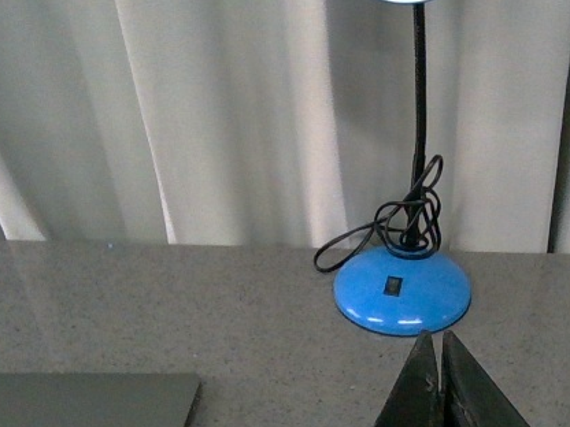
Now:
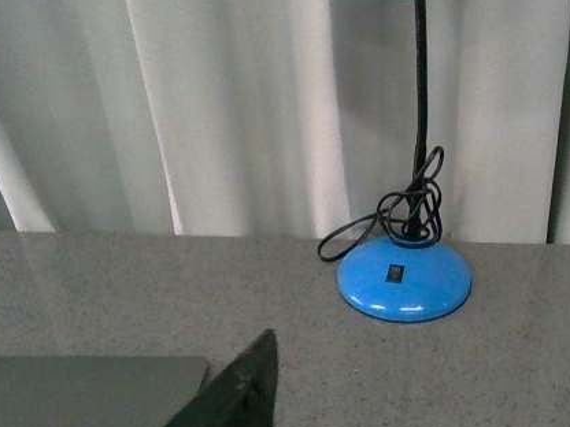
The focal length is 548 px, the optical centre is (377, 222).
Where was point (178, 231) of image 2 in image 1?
[172, 240]
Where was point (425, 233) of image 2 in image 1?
[424, 243]
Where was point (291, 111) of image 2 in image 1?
[286, 118]
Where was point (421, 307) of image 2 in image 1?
[419, 320]
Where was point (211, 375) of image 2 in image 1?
[204, 392]
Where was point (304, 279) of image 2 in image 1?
[300, 291]
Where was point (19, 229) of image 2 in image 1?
[9, 237]
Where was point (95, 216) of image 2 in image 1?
[87, 224]
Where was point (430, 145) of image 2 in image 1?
[429, 154]
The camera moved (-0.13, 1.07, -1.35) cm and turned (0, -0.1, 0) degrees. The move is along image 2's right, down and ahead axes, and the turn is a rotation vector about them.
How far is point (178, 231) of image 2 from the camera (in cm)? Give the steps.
Same point in image 1: (172, 240)
Lens distortion: small
Without the rotation = (172, 240) rotated by (0, 0.1, 0) degrees = (173, 240)
Shift in y = 240 - 231 = 9 px, too small to triangulate
Depth by eye ~ 65.5 cm
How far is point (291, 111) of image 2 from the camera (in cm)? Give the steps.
Same point in image 1: (286, 118)
Lens distortion: small
Without the rotation = (286, 118) rotated by (0, 0.1, 0) degrees = (287, 118)
Shift in y = 118 - 111 = 7 px, too small to triangulate
Depth by eye ~ 60.4 cm
